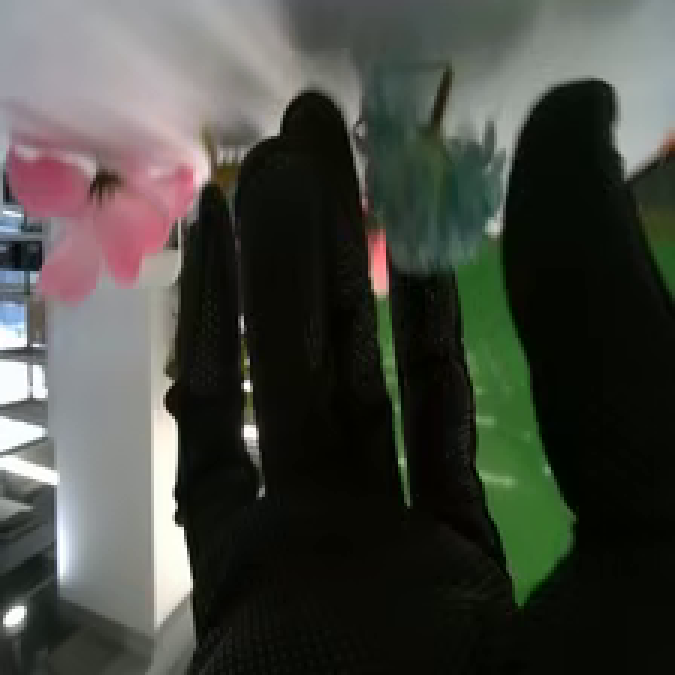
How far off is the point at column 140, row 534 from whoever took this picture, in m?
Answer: 2.665 m
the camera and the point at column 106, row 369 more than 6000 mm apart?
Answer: no
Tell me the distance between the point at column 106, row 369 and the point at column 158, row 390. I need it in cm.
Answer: 42.7 cm
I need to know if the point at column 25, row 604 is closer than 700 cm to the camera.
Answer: yes
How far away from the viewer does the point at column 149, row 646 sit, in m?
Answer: 2.695 m
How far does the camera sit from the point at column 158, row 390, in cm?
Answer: 263.8 cm
